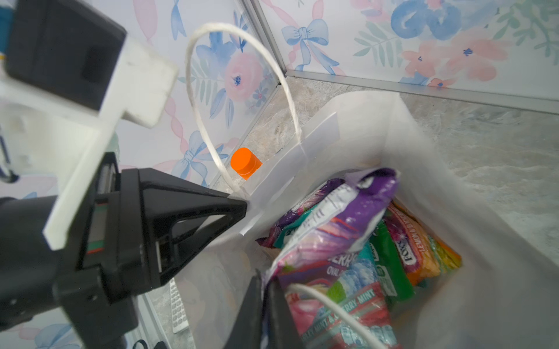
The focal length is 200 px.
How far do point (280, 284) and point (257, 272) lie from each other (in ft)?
0.504

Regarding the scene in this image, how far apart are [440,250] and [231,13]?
0.605m

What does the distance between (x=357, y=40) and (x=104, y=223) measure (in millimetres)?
531

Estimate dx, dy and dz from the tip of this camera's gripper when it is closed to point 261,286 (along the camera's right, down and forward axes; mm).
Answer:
(-1, -5, -10)

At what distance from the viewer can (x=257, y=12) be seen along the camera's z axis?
519 mm

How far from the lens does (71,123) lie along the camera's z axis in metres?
0.079

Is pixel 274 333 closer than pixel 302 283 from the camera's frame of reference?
Yes

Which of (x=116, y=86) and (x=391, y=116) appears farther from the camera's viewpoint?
(x=391, y=116)

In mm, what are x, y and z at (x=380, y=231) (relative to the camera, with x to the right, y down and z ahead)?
(132, 61, 222)

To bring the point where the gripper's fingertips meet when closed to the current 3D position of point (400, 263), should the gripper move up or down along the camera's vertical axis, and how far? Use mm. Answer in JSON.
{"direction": "down", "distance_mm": 30}

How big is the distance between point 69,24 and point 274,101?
1.851ft

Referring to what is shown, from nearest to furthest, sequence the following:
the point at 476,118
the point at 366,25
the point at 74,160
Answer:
the point at 74,160
the point at 476,118
the point at 366,25

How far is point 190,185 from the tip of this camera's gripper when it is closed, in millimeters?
86

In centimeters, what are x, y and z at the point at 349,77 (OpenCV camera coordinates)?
(22.0, -23.8, 50.8)

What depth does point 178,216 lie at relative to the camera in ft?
0.403

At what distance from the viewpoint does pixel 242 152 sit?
410mm

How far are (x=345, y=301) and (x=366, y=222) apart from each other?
13.3cm

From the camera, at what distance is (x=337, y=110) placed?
0.149 meters

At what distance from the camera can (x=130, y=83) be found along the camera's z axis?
7.6 centimetres

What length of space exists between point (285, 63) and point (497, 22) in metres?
0.460

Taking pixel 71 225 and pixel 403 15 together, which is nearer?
pixel 71 225

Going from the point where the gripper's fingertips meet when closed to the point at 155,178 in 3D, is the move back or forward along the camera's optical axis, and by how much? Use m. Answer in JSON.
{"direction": "forward", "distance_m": 0.042}

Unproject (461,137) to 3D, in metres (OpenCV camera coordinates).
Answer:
(0.336, -0.060, 0.335)

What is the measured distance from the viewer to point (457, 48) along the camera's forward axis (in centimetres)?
33.6

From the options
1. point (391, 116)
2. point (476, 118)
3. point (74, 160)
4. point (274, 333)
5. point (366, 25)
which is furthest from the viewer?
point (366, 25)

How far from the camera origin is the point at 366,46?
1.406ft

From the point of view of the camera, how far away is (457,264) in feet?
0.549
